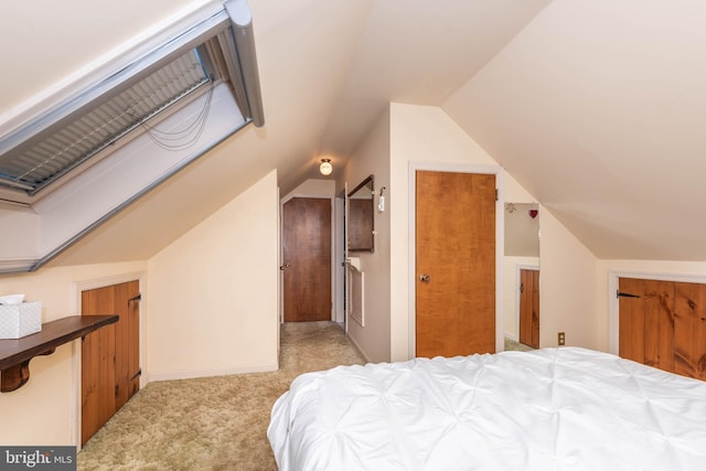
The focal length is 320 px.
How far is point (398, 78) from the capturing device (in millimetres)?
2336

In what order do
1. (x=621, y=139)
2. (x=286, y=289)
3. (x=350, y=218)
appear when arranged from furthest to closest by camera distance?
(x=286, y=289), (x=350, y=218), (x=621, y=139)

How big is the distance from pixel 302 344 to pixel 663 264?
3.56 meters

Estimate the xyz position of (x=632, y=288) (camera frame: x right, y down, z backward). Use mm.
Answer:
(2448, 463, -2812)

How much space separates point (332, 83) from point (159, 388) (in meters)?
2.82

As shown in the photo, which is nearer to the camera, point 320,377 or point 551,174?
point 320,377

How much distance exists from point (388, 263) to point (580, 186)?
5.17 feet

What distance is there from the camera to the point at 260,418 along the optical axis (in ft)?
7.32

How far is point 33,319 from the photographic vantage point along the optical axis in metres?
1.37

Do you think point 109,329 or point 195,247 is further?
point 195,247

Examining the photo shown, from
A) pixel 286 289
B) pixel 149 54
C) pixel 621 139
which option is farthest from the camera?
pixel 286 289

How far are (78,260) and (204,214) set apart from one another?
1.11 meters

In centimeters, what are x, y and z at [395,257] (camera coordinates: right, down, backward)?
(35, 18, -268)

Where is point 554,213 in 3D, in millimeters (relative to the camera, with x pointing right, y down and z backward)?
(1853, -203, -2957)

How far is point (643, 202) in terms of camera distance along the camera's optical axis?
2156 millimetres

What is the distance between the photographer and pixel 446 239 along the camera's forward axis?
9.00ft

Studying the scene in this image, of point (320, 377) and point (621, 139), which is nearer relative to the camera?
point (320, 377)

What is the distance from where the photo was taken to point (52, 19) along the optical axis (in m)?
0.68

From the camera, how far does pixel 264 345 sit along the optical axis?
3129mm

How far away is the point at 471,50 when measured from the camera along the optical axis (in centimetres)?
201

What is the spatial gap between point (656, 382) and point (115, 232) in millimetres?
2788

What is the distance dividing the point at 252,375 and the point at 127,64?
277 centimetres

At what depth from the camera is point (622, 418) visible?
105cm
